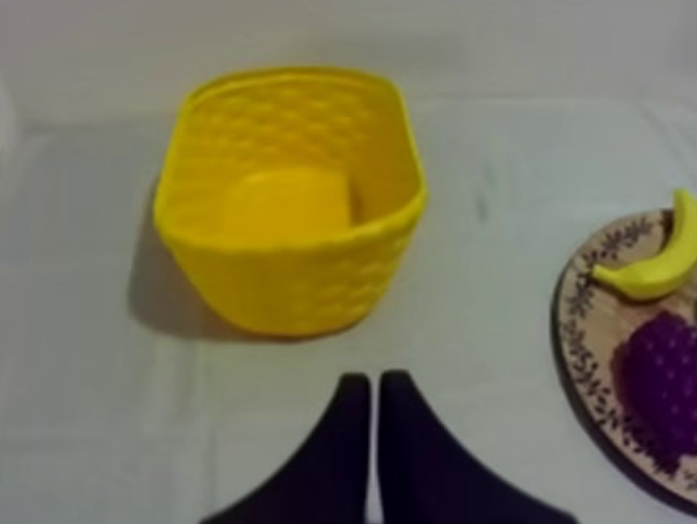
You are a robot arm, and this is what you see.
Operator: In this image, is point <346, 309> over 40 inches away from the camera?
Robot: No.
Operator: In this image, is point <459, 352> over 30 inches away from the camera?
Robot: No.
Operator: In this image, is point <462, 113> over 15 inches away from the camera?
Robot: Yes.
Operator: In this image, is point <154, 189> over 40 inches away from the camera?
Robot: No.
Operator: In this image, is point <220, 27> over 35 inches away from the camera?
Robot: No.
